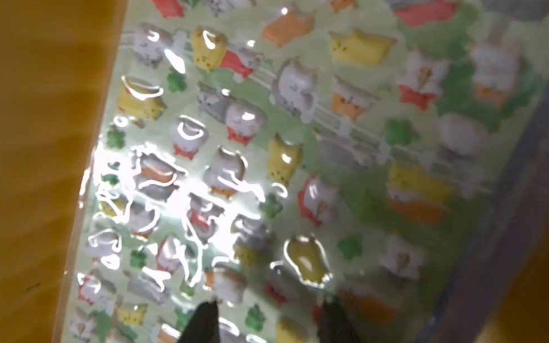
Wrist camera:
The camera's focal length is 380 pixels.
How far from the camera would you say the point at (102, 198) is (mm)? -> 116 mm
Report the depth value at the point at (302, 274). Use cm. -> 10.4 cm
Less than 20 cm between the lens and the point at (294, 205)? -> yes
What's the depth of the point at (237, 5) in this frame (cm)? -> 8.6 cm
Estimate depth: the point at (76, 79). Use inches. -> 4.0 in
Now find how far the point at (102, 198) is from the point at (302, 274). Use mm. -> 63 mm
